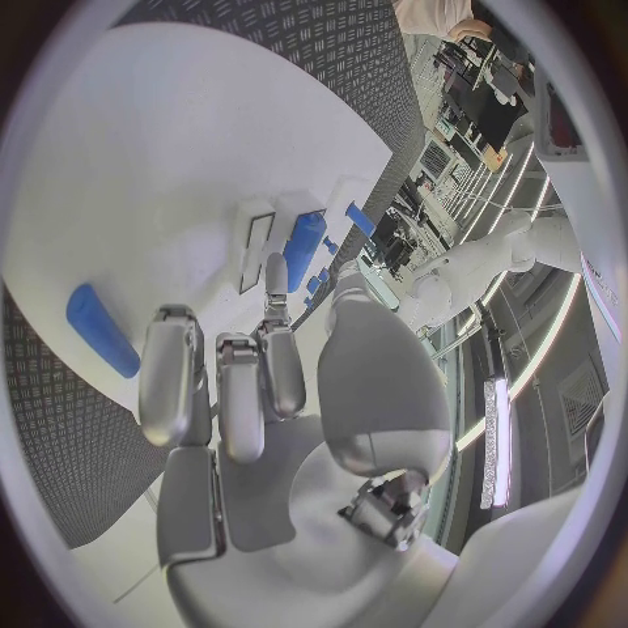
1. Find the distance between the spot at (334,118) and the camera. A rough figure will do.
I'd estimate 10 cm.
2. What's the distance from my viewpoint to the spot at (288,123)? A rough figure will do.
It's 8 cm away.
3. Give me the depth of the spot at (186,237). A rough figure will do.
The camera is 7 cm from the spot at (186,237).
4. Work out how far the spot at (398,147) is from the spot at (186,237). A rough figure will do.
Estimated: 35 cm.
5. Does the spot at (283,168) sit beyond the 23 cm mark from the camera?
No
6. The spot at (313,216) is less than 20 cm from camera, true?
Yes
